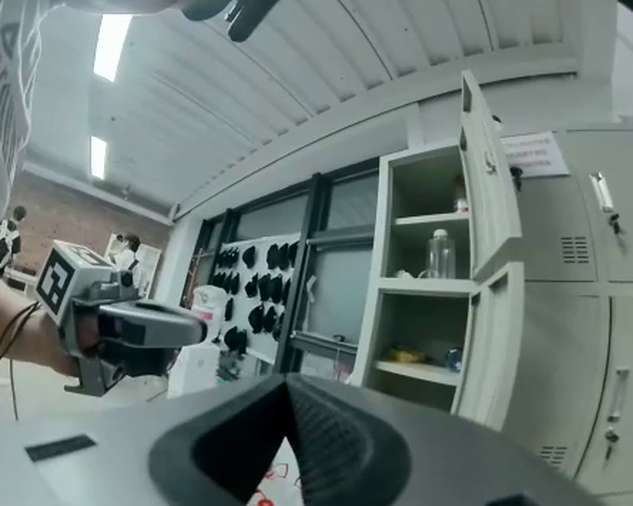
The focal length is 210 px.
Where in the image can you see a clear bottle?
[439, 253]

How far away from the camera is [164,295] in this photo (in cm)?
318.5

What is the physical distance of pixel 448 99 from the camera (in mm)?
1160

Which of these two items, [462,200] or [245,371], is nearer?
[462,200]

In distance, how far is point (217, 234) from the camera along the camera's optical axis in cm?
328.6

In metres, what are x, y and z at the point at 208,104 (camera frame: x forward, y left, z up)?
(1.644, 0.949, 1.405)

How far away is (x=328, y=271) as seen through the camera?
1724mm

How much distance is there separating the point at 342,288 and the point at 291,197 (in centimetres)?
133.6

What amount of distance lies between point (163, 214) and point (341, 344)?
438.8 cm

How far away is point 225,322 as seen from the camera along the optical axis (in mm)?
2348

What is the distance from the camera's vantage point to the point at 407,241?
824 mm

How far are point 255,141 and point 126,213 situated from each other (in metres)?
3.355

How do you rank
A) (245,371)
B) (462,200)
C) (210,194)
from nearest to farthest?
(462,200), (245,371), (210,194)

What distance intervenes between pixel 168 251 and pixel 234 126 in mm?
3102

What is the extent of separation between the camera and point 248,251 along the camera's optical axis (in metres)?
2.423

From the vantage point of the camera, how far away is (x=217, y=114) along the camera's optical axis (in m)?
1.765

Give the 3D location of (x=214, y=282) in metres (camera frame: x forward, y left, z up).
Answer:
(2.748, 1.411, -0.408)

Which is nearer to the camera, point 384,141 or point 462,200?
point 462,200
